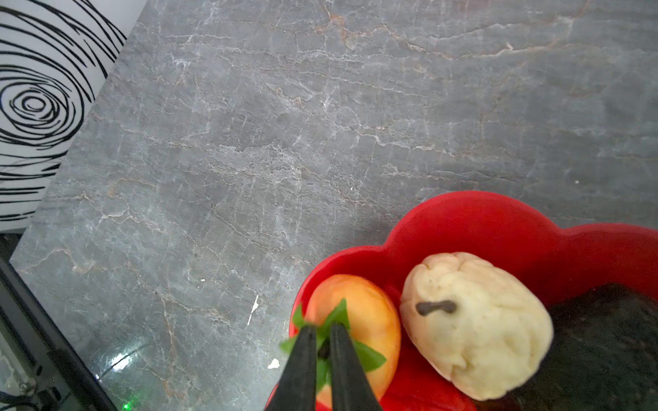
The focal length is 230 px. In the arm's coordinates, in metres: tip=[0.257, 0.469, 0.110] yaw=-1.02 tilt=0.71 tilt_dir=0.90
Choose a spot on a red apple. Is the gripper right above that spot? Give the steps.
Red apple: at (370, 320)
Where the gripper would land: (327, 325)
Gap right in the image ≈ 0.020 m
Gap up in the image ≈ 0.002 m
Image right, in the arm's axes = (cos(yaw), sin(yaw)) = (cos(-1.02), sin(-1.02)) = (0.523, -0.852)
Image up, in the arm's axes = (-sin(yaw), cos(yaw)) = (0.852, 0.523)
Move = gap right × image right + gap up × image up = 0.020 × (0.523, -0.852) + 0.002 × (0.852, 0.523) = (0.012, -0.016) m
Target = tip + move = (0.257, 0.469) + (0.012, -0.016) = (0.269, 0.453) m
Length of the move = √(0.012² + (-0.016)²) = 0.02000 m
Lined up (within 0.02 m)? 0.02000 ≥ 0.02, so no
